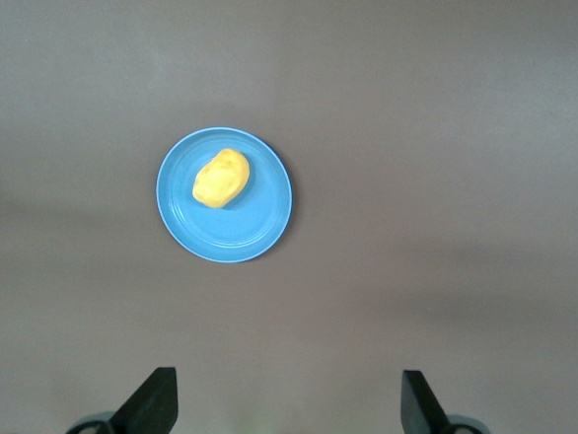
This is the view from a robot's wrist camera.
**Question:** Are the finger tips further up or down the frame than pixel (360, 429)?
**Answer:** In the frame, the finger tips appear further up.

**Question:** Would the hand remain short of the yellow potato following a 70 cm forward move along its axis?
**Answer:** no

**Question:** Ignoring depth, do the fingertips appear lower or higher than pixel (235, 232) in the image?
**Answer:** The fingertips are lower in the image.

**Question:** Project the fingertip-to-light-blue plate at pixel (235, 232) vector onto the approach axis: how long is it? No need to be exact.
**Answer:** 43 cm ahead.

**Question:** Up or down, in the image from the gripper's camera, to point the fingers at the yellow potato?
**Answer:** Move the hand up.

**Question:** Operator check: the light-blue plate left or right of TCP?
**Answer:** Left, judging by the image.

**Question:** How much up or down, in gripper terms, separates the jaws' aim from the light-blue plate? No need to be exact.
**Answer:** Target offset 2 cm up.

